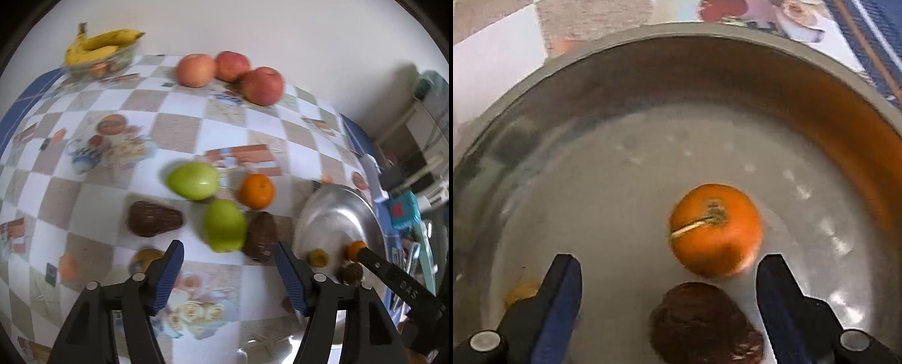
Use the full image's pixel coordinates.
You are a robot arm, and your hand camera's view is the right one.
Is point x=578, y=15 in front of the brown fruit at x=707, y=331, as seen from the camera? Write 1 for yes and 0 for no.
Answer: 0
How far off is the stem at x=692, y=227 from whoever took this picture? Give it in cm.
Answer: 14.2
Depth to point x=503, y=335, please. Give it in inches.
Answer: 3.1
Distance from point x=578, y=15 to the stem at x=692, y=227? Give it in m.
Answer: 0.149
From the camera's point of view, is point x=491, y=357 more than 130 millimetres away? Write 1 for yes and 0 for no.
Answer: 0
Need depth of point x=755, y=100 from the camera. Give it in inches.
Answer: 7.0
